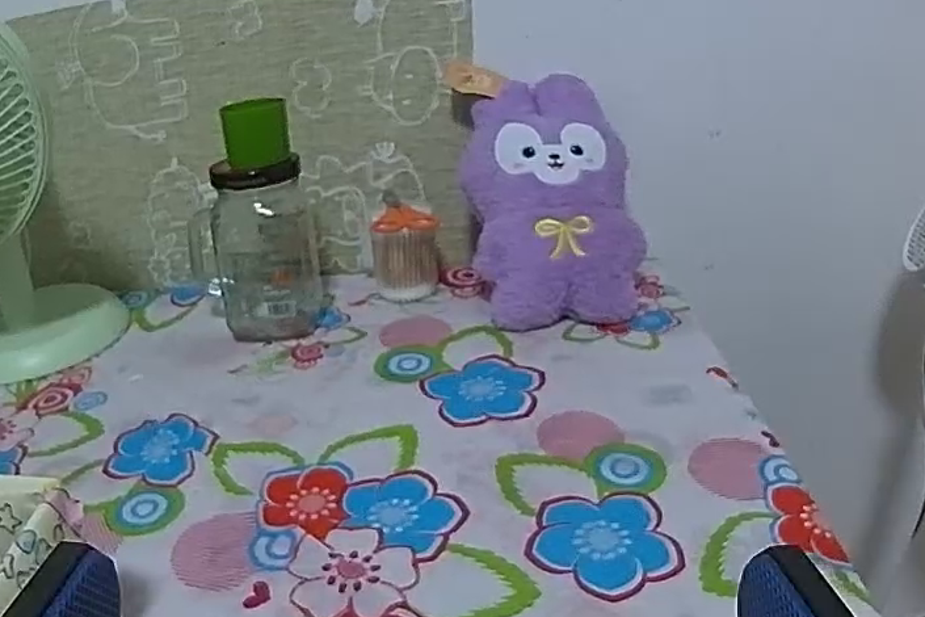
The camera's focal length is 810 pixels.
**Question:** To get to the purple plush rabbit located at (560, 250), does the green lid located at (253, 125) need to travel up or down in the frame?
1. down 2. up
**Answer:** 1.

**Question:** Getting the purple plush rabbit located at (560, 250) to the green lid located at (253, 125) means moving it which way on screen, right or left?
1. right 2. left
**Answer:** 2.

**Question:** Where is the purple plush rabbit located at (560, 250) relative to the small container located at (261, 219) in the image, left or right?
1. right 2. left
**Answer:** 1.

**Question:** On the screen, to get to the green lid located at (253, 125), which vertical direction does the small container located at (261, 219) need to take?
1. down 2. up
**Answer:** 2.

